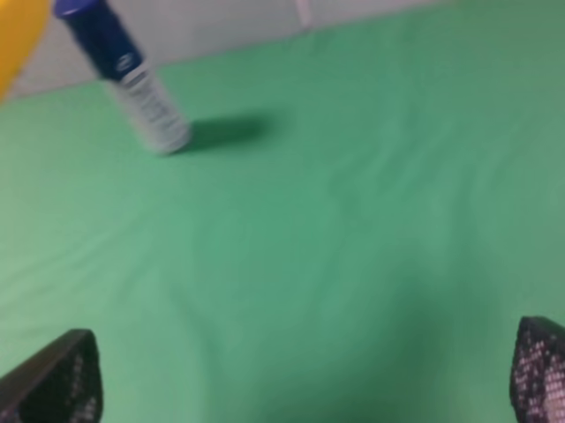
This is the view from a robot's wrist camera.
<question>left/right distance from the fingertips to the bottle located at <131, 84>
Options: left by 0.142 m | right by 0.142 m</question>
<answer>left by 0.142 m</answer>
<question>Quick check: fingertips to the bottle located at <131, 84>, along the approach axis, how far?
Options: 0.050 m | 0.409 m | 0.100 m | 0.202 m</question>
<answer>0.409 m</answer>
